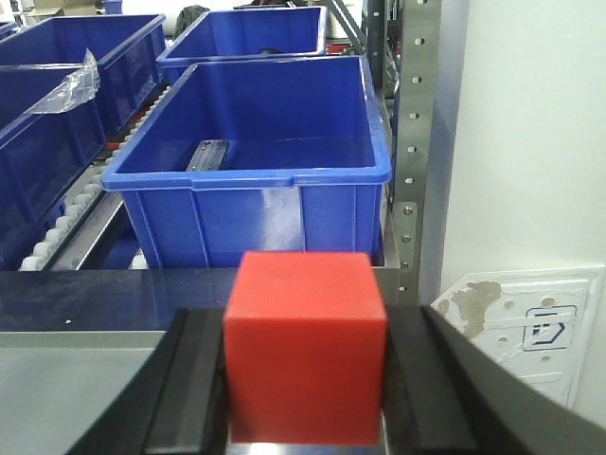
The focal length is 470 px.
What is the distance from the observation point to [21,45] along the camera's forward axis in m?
1.067

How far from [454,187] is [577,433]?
2.388 ft

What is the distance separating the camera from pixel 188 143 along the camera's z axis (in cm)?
81.7

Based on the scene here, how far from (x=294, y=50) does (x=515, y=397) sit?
126.4 centimetres

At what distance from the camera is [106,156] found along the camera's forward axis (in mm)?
934

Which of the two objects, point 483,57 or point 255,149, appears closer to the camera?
point 483,57

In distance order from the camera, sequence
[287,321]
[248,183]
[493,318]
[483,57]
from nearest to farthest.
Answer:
[287,321] < [248,183] < [483,57] < [493,318]

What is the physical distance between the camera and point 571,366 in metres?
0.890

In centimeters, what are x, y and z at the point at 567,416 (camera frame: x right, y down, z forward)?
(4.0, 3.1, 7.0)

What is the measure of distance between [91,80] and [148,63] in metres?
0.275

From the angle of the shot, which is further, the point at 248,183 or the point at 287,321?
the point at 248,183

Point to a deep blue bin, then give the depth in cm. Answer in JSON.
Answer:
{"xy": [245, 180], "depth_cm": 54.0}

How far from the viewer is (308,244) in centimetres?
59.7

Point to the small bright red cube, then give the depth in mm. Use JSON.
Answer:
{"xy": [305, 341], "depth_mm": 92}

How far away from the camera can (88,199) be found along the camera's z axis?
2.677ft

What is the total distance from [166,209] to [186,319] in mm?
494

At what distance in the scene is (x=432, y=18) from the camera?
0.593 meters

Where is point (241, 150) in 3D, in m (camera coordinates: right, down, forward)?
(-0.121, -0.122, 0.937)

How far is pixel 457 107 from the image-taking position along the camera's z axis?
0.707 meters
